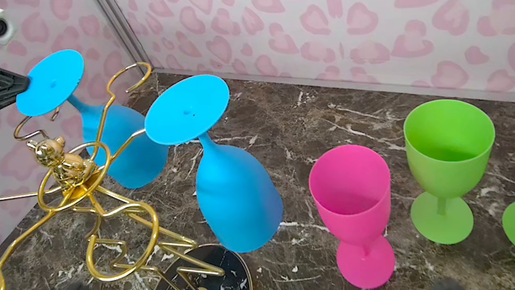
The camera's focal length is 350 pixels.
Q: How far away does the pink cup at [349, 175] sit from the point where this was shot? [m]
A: The pink cup at [349, 175] sits about 0.399 m away.
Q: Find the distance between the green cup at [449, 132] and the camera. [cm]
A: Roughly 40.2 cm from the viewpoint.
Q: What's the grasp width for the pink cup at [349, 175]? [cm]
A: roughly 6.7 cm
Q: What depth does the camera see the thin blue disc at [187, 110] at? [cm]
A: 29.5 cm, roughly.
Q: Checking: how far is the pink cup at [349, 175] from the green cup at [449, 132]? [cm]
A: Approximately 12.6 cm.
